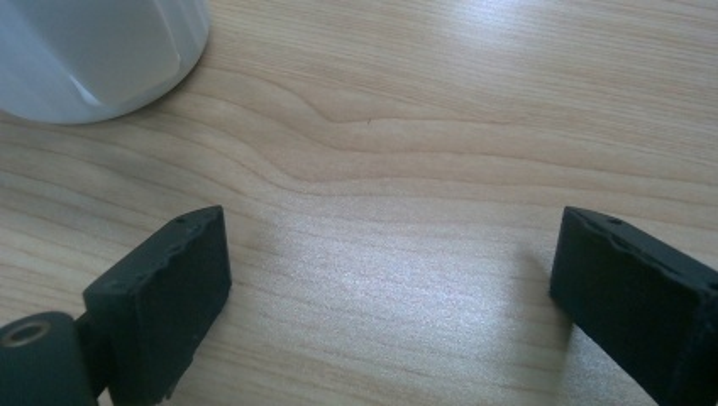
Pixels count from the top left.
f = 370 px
**Question:** the depth at point (402, 43), in centimeters?
**Answer:** 14.4 cm

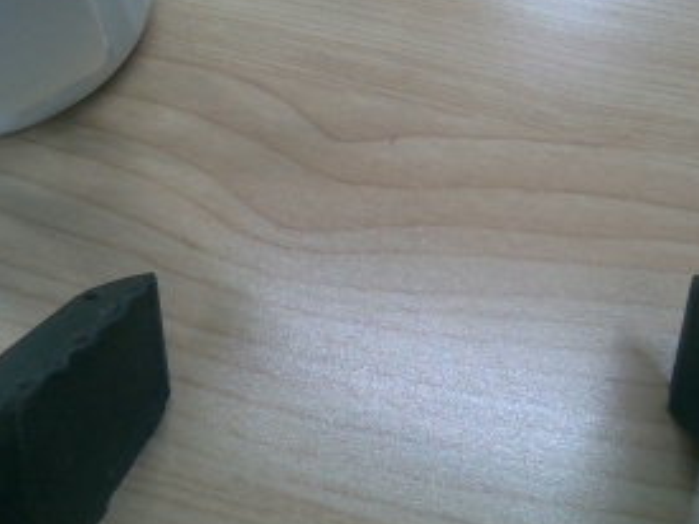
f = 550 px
**Question:** the depth at point (651, 512), in centimeters?
**Answer:** 9.1 cm

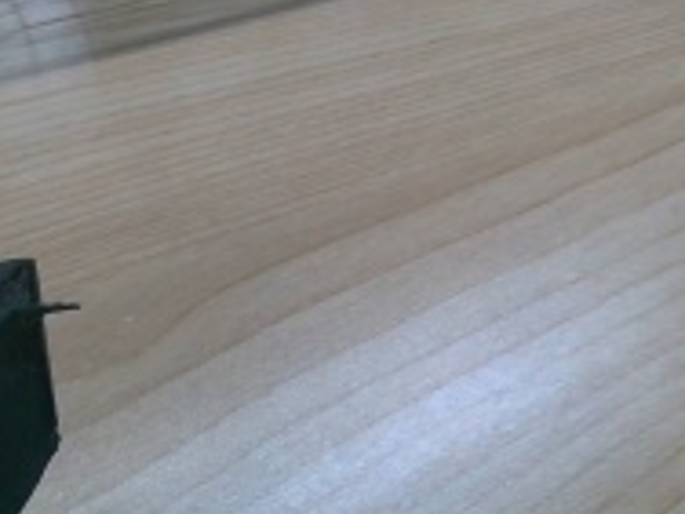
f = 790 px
**Question:** the depth at point (435, 41), in centimeters?
**Answer:** 20.4 cm

